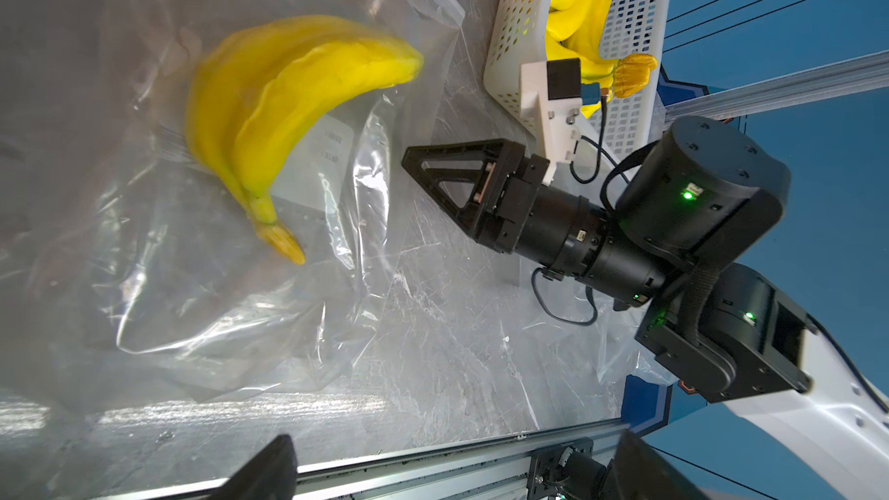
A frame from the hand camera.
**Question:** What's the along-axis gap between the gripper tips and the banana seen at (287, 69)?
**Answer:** The remaining forward travel before the fingers are even with the banana seen at (287, 69) is 13.5 cm.

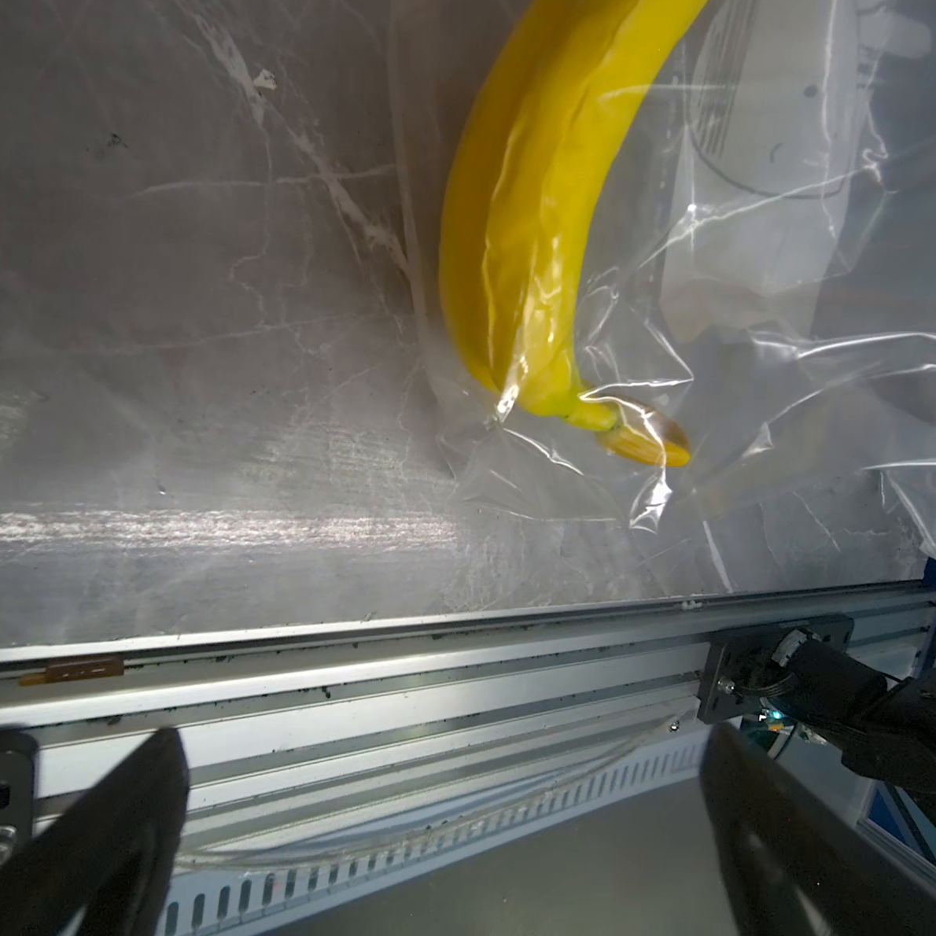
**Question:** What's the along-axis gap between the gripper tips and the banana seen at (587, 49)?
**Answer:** The remaining forward travel before the fingers are even with the banana seen at (587, 49) is 10.9 cm.

